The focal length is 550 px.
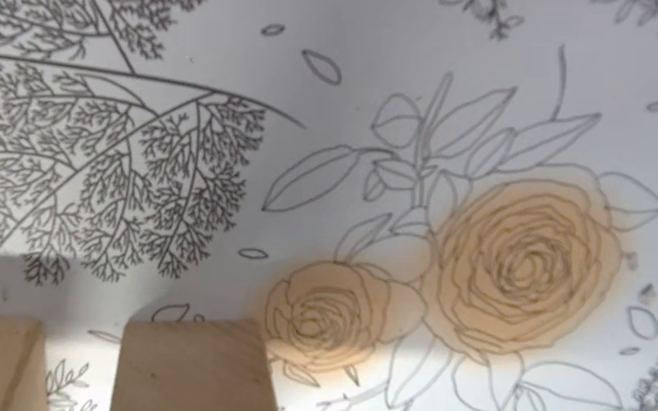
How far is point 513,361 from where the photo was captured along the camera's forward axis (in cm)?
13.9

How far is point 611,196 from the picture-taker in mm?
129

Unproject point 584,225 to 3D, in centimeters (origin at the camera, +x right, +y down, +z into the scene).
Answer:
(4.8, 0.4, 13.0)

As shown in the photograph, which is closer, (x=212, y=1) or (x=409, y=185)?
(x=212, y=1)

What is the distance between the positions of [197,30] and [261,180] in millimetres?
30

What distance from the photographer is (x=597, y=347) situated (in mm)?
142

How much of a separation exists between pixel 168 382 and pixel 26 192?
0.045 m

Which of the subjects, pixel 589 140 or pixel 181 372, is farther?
pixel 589 140

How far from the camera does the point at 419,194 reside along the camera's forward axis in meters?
0.119

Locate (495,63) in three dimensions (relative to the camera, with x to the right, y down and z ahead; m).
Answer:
(0.028, -0.024, 0.113)

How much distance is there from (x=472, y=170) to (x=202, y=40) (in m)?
0.058

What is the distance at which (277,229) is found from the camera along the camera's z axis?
0.114 meters

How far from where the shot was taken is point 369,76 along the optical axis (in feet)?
0.353

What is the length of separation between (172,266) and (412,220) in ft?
0.162

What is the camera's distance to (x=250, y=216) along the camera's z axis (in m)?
0.112

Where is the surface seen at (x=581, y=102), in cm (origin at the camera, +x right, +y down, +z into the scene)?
(4.4, -1.8, 12.0)

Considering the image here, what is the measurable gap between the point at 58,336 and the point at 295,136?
0.065m

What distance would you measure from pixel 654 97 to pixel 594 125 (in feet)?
0.035

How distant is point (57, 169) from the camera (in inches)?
3.85

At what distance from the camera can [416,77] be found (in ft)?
0.362

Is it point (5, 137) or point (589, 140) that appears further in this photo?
point (589, 140)
